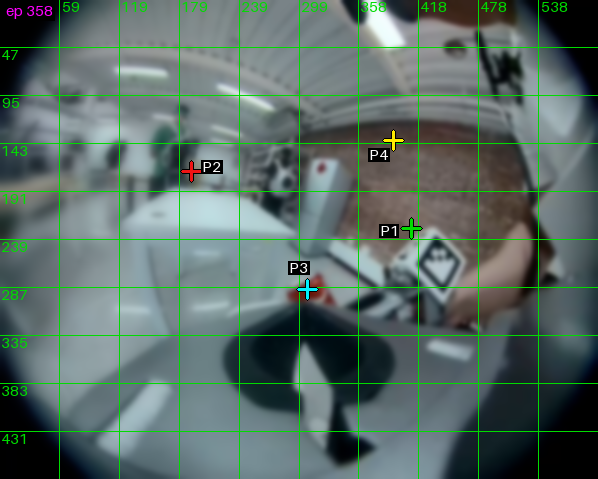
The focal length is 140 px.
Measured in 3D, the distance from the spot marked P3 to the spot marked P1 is 1.9 metres.
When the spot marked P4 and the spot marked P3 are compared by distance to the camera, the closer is the spot marked P3.
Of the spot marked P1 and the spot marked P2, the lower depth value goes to the spot marked P1.
